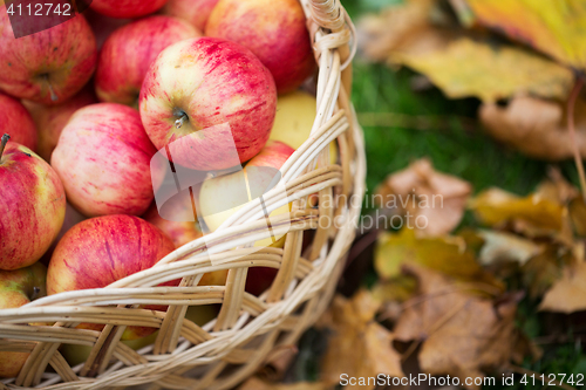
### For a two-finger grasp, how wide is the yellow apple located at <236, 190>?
6.0 centimetres

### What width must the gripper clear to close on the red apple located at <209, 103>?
6.8 centimetres

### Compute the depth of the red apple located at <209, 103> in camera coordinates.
25.8 centimetres

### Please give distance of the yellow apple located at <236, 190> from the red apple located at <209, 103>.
4.7 centimetres

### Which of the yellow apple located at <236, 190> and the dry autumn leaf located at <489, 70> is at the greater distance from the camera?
the dry autumn leaf

